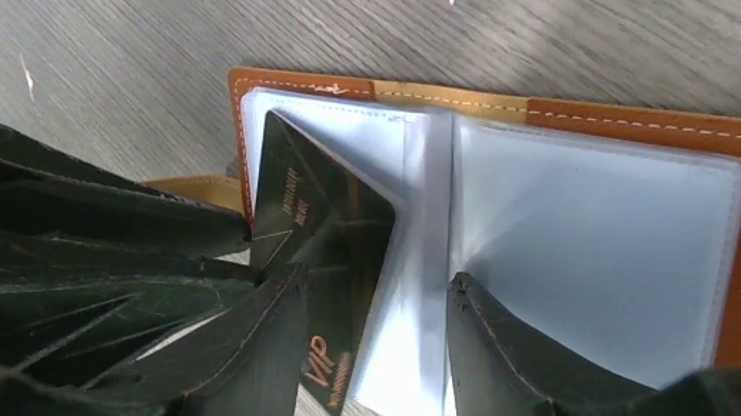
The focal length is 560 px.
can u tell if the black card seen at (x=321, y=219) is left or right of gripper

left

How far forward, along the gripper's axis, is the black card seen at (x=321, y=219) from the tips of the jaws in mm?

18

